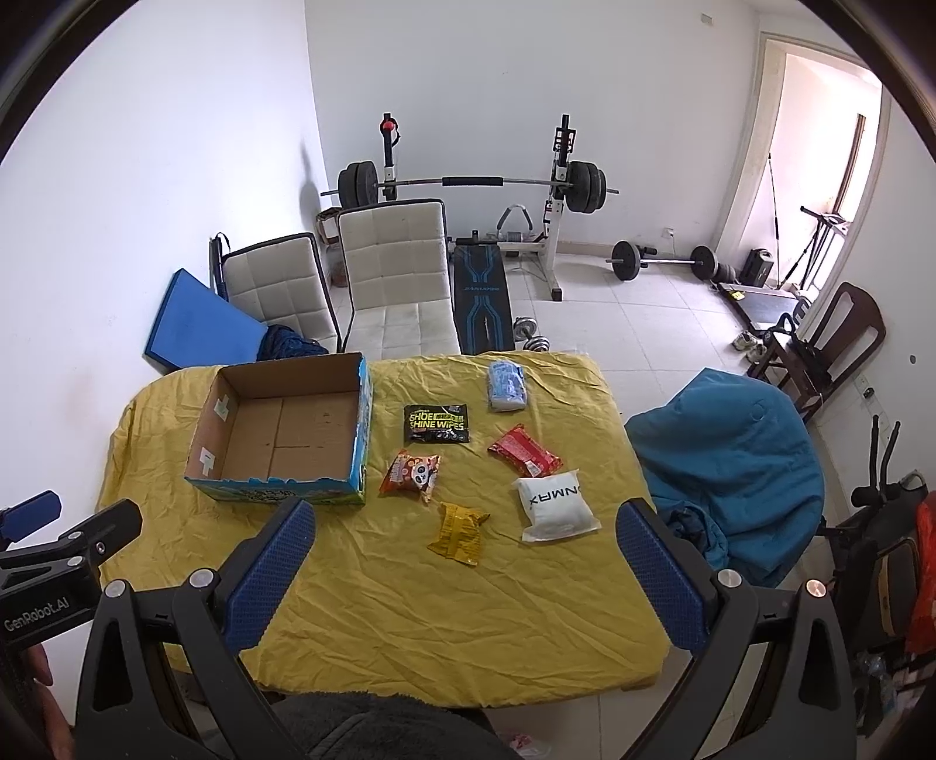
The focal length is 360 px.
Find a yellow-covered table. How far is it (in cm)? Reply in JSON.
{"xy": [468, 585], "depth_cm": 49.5}
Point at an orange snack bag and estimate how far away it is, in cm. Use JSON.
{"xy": [411, 472], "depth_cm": 57.2}
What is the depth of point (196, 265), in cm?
89.1
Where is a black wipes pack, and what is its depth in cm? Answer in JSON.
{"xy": [437, 422], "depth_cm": 67.2}
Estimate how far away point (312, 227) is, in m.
1.845
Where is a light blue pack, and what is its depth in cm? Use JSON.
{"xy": [506, 384], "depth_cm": 68.7}
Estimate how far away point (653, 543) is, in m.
0.090
